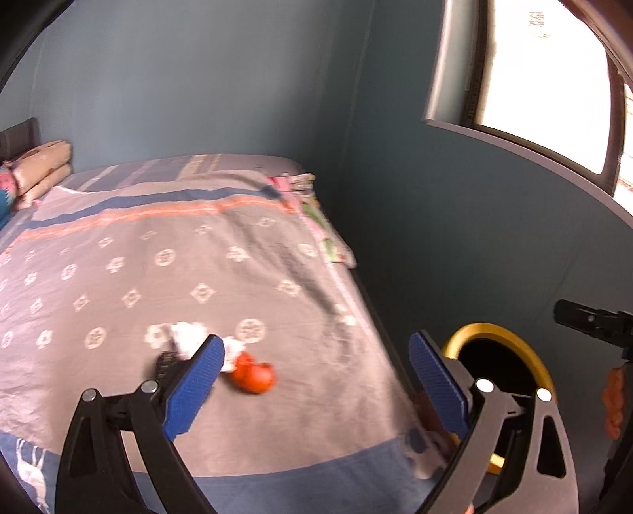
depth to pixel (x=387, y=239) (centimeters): 103
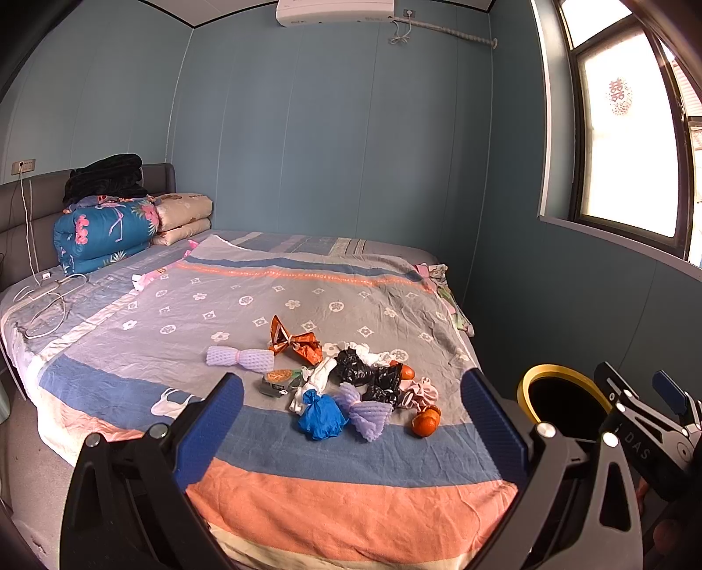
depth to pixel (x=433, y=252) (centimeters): 185
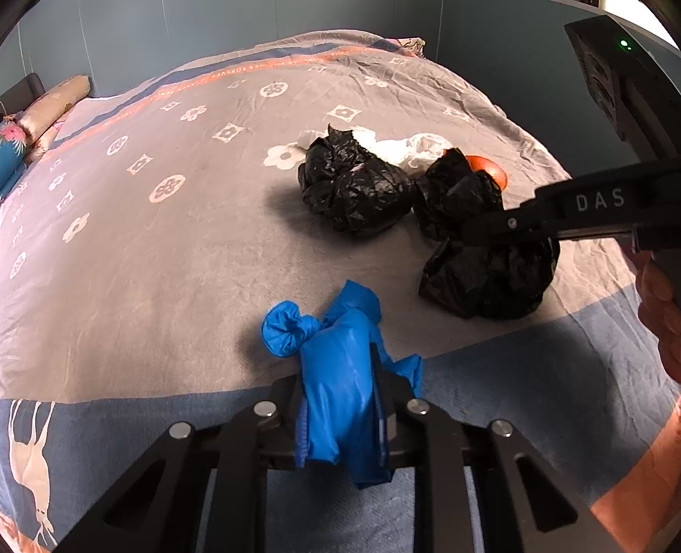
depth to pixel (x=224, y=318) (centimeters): 15
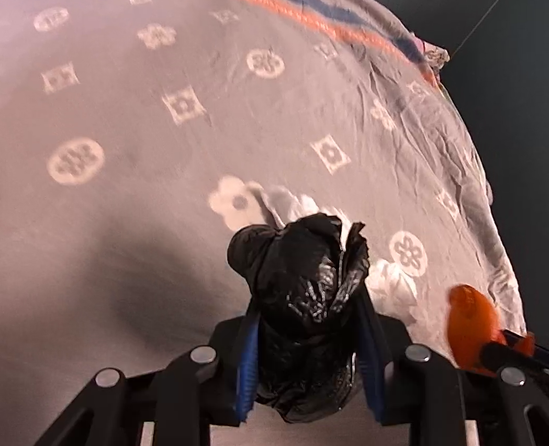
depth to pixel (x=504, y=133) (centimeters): 83
